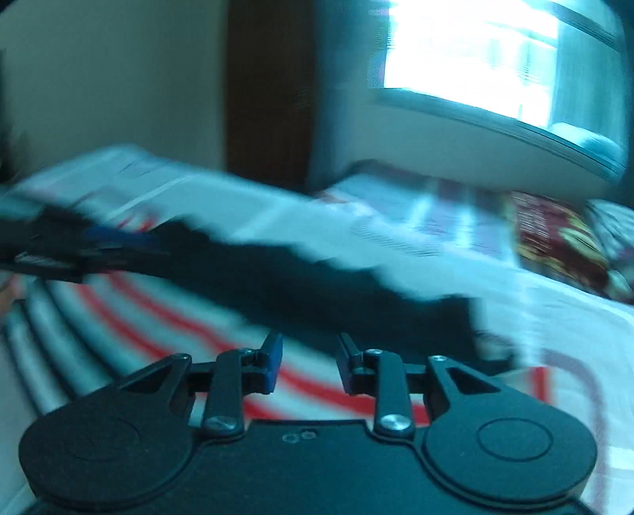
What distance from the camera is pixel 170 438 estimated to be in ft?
0.163

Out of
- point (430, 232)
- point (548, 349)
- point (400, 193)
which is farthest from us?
point (400, 193)

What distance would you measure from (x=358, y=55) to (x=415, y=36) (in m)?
0.402

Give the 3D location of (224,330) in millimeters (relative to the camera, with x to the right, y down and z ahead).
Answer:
(-66, 45, 208)

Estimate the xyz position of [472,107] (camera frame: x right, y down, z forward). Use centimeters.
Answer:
(89.3, -92.0, 129.6)

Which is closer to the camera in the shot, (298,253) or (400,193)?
(298,253)

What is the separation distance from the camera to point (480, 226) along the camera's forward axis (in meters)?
1.090

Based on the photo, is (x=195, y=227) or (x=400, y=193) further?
(x=400, y=193)

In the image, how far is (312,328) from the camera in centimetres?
21.7

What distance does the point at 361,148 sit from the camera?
1.700 meters

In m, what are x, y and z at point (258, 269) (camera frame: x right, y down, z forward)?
(-0.051, -0.001, 0.272)

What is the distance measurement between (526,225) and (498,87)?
39.68 inches

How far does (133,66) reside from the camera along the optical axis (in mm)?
1278

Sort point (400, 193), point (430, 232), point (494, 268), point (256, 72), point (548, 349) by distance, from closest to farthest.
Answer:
point (548, 349) < point (494, 268) < point (430, 232) < point (400, 193) < point (256, 72)

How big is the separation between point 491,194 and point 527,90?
73.7 centimetres

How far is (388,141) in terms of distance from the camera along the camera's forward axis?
1608mm

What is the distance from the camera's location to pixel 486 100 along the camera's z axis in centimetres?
131.4

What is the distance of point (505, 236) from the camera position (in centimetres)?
103.0

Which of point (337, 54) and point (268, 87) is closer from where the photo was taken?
point (337, 54)

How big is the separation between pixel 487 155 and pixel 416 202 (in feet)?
2.193

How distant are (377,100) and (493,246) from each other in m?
1.117

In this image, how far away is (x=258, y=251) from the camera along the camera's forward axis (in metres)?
0.297

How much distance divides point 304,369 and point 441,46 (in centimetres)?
193.0
